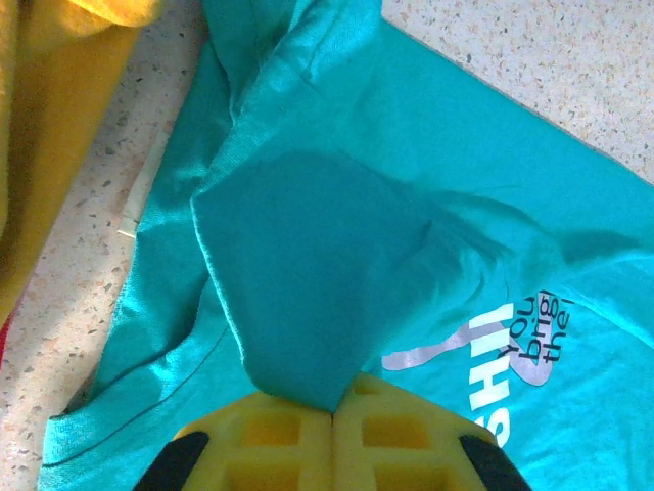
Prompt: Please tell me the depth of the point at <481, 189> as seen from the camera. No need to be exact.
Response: 0.21 m

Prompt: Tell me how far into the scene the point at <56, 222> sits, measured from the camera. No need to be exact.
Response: 0.13 m

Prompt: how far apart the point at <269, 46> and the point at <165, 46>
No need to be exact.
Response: 0.04 m

